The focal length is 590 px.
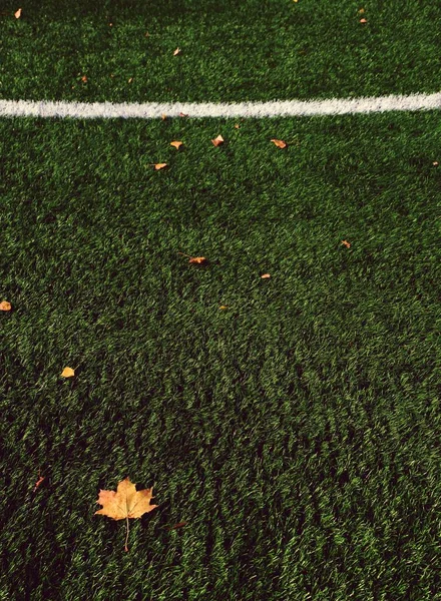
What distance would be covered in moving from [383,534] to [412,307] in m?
1.00

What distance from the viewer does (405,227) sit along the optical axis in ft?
9.18

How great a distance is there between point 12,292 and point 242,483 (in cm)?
122

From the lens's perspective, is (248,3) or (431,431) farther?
(248,3)

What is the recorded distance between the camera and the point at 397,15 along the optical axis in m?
4.37

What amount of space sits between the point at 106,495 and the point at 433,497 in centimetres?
104

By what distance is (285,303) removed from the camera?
2.43 m

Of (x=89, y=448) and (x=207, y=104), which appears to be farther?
(x=207, y=104)

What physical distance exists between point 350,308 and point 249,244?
0.55 m

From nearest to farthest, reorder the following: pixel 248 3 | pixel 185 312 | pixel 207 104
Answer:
pixel 185 312, pixel 207 104, pixel 248 3

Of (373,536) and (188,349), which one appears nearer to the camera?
(373,536)

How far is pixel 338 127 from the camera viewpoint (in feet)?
11.1

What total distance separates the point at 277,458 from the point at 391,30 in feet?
11.5

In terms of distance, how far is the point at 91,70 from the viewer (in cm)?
375

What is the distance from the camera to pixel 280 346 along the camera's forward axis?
7.47ft

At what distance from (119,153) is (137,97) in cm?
62

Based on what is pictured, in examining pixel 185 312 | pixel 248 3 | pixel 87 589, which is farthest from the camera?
pixel 248 3

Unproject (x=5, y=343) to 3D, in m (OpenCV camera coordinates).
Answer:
(-0.82, 0.16, 2.23)

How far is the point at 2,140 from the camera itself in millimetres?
3189

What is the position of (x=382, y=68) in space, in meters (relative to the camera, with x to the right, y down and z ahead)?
(1.06, -1.52, 3.86)

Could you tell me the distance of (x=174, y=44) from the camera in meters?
4.01

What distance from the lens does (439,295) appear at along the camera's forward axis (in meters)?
2.50

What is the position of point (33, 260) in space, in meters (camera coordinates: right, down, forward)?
(-0.81, -0.17, 2.54)
